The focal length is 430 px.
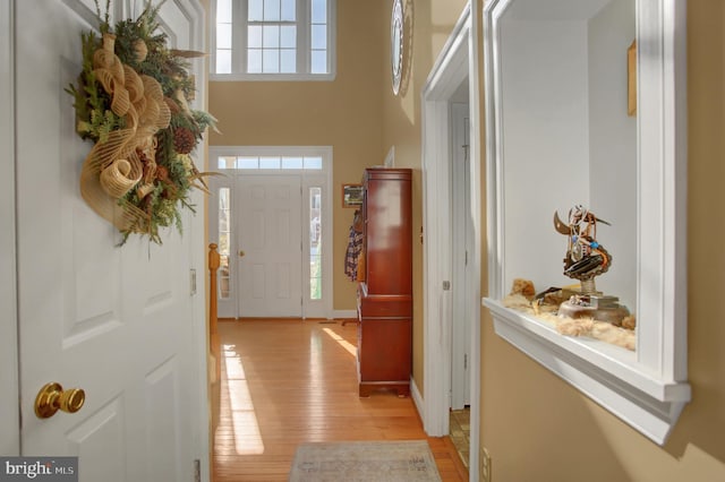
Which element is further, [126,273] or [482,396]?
[482,396]

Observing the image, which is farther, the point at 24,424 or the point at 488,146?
the point at 488,146

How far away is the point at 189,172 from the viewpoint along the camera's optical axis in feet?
4.53

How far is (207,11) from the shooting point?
6.08 feet

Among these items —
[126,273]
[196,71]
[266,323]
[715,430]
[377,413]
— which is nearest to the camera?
[715,430]

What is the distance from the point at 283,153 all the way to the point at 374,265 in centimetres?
332

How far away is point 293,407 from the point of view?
2996 mm

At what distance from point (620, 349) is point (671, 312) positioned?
210mm

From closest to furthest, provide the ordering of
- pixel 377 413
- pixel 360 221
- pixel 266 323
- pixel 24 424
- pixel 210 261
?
pixel 24 424 < pixel 210 261 < pixel 377 413 < pixel 360 221 < pixel 266 323

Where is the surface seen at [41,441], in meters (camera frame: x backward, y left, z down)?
(-0.89, 0.67, 0.42)

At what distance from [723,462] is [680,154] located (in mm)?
458

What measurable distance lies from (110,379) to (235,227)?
4859mm

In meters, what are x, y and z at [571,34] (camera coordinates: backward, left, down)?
(-1.38, -0.67, -0.66)

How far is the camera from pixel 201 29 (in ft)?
5.75

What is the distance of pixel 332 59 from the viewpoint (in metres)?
5.93

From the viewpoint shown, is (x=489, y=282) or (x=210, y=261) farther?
(x=210, y=261)

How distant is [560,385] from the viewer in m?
1.08

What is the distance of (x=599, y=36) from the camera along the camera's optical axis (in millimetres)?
1325

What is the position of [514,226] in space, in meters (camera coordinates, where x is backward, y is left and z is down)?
(-1.37, -0.49, -0.05)

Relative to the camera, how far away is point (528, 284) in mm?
1342

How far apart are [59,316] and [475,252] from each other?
1.31 m

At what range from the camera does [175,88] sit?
1.29 metres

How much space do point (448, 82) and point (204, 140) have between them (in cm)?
127
